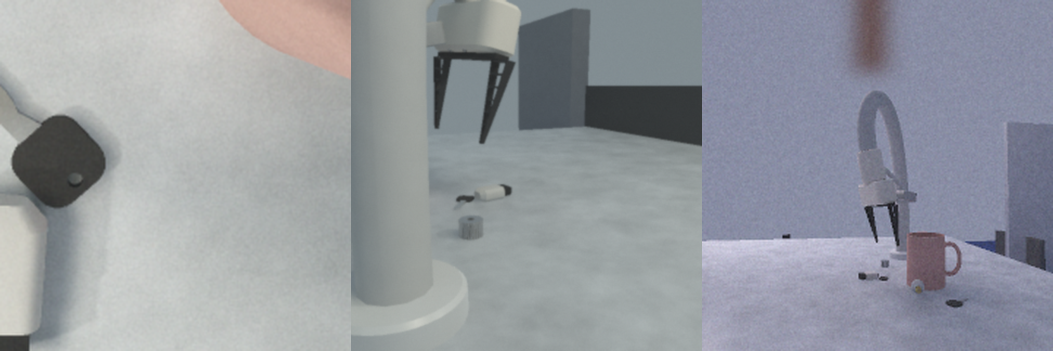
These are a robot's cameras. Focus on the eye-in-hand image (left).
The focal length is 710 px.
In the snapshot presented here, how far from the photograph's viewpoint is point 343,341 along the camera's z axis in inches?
8.39

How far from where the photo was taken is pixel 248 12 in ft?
0.511

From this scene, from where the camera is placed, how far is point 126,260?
0.197m

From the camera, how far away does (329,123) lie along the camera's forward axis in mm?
194
